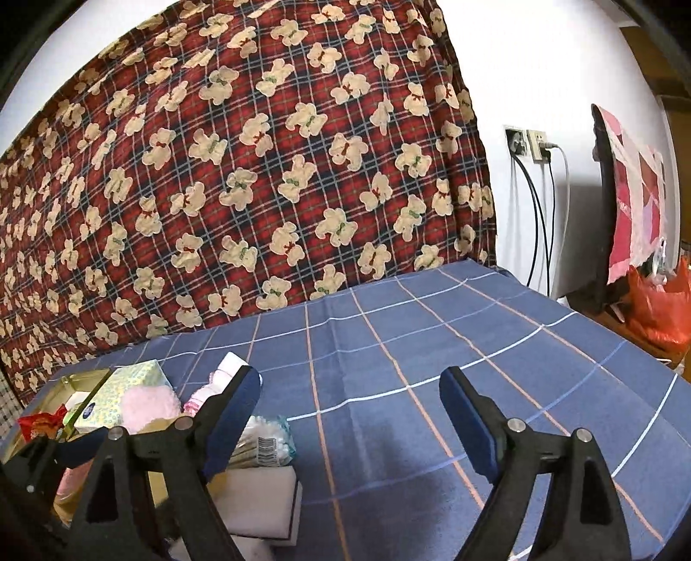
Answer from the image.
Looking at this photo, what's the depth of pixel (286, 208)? Roughly 44.3 centimeters from the viewpoint.
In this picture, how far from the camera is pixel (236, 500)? Estimated at 11.8 centimeters.
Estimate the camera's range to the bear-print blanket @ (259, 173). It's 40.6 centimeters away.
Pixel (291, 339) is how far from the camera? Pixel (291, 339) sits about 37.5 centimeters away.
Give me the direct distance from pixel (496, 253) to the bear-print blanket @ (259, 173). It comes to 51.0 centimeters.
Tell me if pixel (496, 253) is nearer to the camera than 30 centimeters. No.
